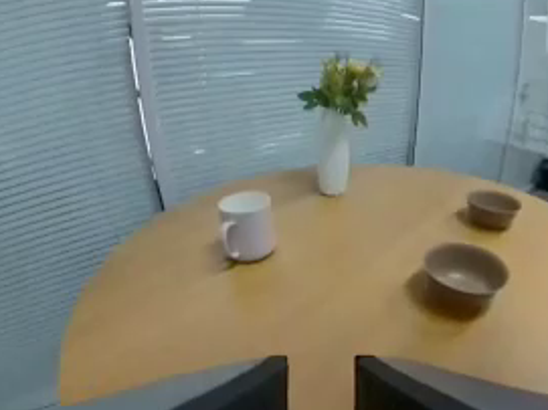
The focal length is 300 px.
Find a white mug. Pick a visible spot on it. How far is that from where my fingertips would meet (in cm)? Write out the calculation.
Where the fingertips would meet: at (337, 349), depth ≈ 11.0 cm
White mug: at (247, 227), depth ≈ 44.5 cm
Ahead = object depth - fingertip depth = 44.5 - 11.0 = 33.5 cm
Right of the fingertips ≈ -11.0 cm
Down from the fingertips ≈ -2.7 cm
Total distance = sqrt(ahead^2 + right^2 + down^2) = sqrt(33.5^2 + (-11.0)^2 + (-2.7)^2) = 35.4 cm
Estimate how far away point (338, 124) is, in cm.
65.5
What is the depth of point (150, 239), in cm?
55.7
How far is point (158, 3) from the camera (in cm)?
64.7
